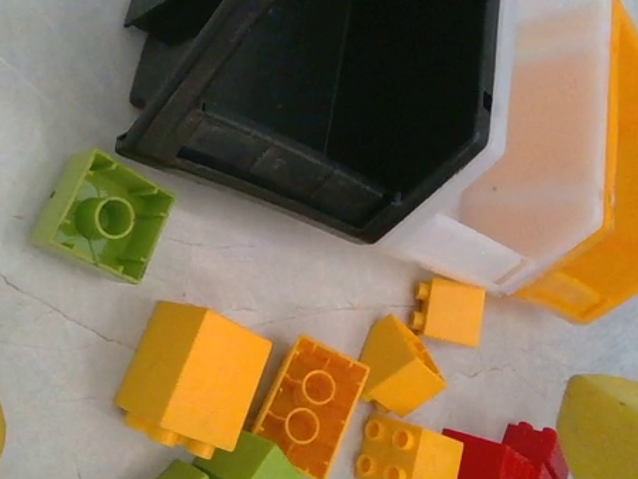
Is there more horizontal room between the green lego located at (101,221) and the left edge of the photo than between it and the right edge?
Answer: No.
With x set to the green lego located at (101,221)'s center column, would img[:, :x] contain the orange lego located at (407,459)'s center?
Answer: No.
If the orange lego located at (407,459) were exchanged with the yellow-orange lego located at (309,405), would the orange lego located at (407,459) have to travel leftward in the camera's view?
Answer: Yes.
